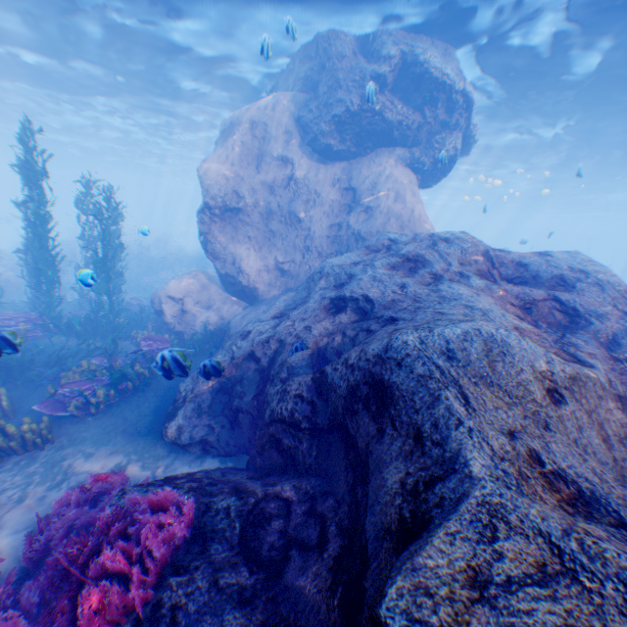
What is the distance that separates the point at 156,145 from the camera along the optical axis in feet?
107

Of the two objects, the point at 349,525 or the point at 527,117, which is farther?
the point at 527,117

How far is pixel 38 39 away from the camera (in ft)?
47.4

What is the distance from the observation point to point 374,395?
11.8 ft

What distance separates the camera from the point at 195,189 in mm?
69750

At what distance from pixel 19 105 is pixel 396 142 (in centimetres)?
2980

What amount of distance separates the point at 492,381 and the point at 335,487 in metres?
2.25

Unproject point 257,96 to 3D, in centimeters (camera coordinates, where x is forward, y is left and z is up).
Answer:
(1830, 329, 1266)

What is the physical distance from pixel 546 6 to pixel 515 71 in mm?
3884

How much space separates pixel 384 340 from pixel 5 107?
36742mm

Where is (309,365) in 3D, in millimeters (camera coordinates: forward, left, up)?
(5844, 82, -977)

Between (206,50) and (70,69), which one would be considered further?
(70,69)

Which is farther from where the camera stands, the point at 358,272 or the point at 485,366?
the point at 358,272

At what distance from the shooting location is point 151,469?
5609mm

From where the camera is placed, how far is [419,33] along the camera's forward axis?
11.6 m

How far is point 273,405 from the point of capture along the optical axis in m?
5.00

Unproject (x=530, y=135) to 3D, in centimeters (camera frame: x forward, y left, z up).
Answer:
(2023, -1401, 1148)

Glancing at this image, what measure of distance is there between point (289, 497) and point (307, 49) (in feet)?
52.1

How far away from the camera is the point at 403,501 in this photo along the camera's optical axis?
2.48 metres

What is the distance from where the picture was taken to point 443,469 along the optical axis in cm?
248

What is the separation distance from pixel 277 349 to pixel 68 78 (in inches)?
910

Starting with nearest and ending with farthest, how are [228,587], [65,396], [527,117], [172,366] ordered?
[228,587] → [172,366] → [65,396] → [527,117]

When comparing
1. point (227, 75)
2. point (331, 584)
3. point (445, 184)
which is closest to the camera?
point (331, 584)
